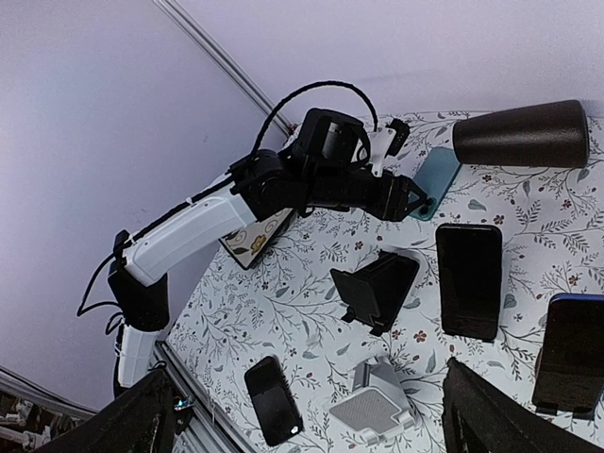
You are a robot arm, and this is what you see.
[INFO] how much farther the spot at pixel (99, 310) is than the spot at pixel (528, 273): 34.2 cm
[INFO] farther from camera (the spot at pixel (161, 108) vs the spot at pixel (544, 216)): the spot at pixel (161, 108)
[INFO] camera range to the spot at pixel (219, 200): 36.6 cm
